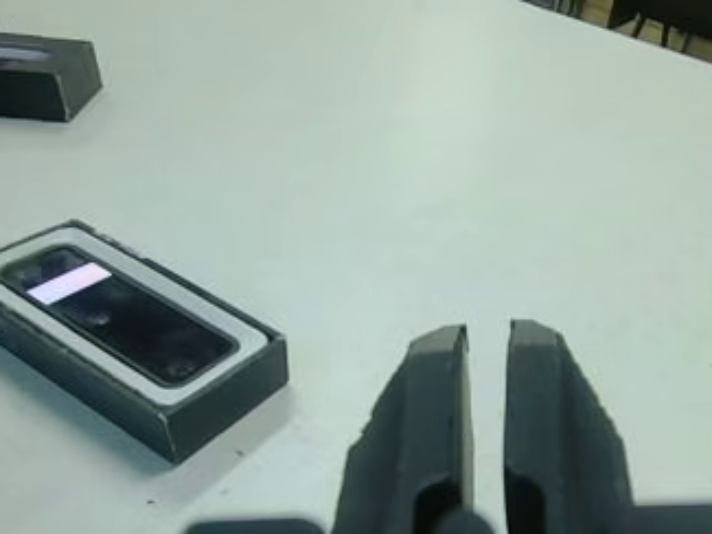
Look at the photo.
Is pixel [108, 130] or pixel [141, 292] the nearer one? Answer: pixel [141, 292]
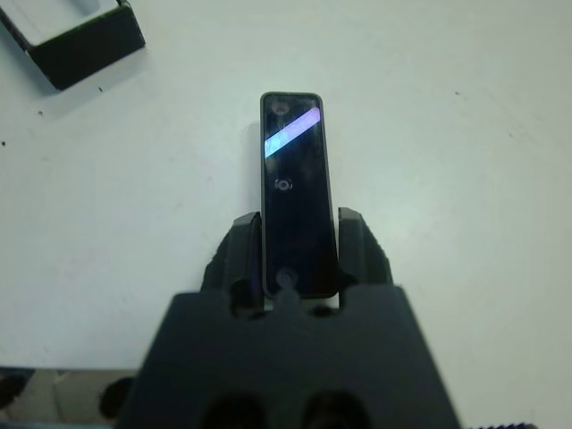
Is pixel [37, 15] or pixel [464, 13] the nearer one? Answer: pixel [37, 15]
